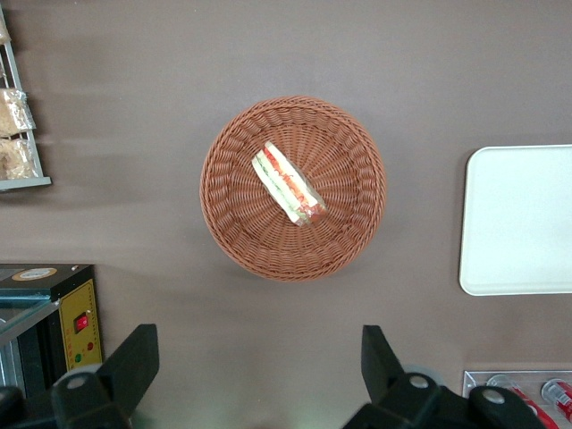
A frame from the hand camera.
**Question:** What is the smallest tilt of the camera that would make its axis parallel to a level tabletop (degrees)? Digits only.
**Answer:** 80

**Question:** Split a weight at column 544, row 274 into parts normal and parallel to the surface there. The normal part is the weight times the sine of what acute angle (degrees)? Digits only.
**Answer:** 89

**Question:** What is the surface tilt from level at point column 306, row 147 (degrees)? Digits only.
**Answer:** 4

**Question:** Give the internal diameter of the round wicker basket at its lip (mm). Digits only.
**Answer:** 273

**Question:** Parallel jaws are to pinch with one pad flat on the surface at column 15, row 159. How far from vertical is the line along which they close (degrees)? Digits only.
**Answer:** 18

